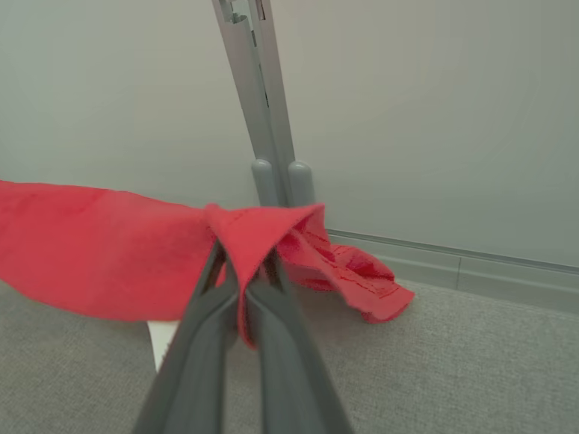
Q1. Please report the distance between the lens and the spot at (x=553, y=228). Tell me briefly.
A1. The range from the camera to the spot at (x=553, y=228) is 57.7 centimeters.

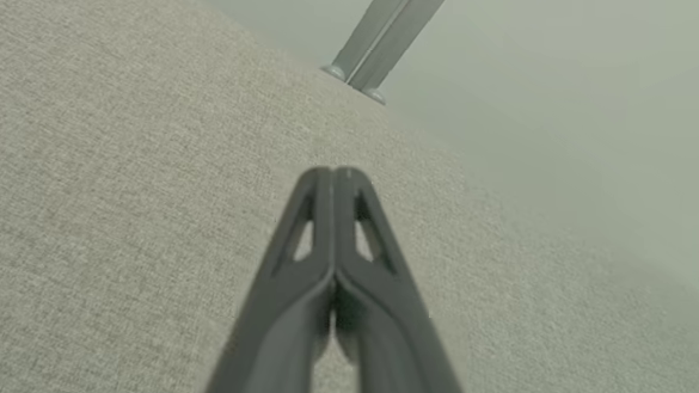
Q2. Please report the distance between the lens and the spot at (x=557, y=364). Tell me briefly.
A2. The range from the camera to the spot at (x=557, y=364) is 33.7 centimeters.

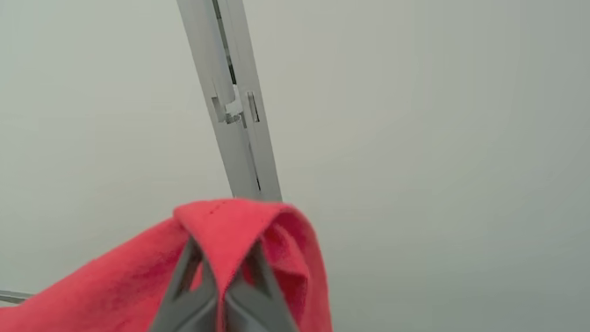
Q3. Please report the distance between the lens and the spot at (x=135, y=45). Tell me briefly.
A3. The range from the camera to the spot at (x=135, y=45) is 56.4 centimeters.

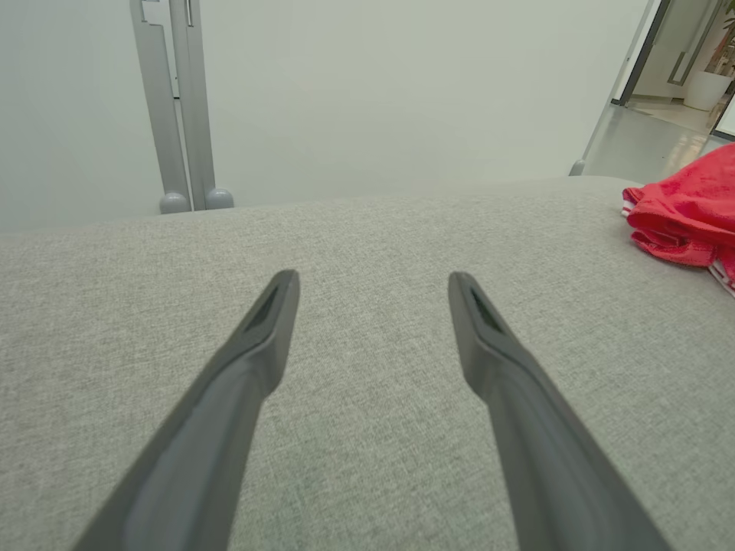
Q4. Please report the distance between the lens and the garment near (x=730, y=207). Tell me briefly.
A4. The range from the camera to the garment near (x=730, y=207) is 29.2 centimeters.

